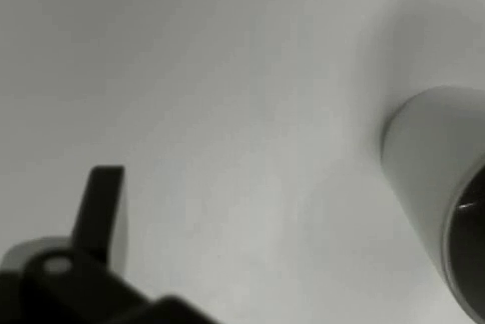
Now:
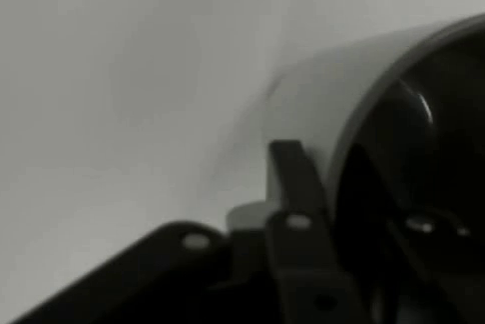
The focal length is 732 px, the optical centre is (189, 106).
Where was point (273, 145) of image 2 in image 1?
on the gripper
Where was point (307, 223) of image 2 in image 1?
on the gripper
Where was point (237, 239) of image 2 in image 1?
on the gripper
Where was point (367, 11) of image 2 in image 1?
out of view
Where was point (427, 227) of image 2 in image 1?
on the gripper
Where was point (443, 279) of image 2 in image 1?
on the gripper
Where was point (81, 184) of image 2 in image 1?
out of view
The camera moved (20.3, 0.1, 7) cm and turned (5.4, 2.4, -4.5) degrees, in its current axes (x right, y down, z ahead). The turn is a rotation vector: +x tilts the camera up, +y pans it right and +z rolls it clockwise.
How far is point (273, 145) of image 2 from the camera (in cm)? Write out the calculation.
Same point in image 1: it moves with the camera, so can't triangulate
Depth by eye ≈ 16.5 cm
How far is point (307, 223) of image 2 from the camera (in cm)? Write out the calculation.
Same point in image 1: it moves with the camera, so can't triangulate
Depth by eye ≈ 12.8 cm
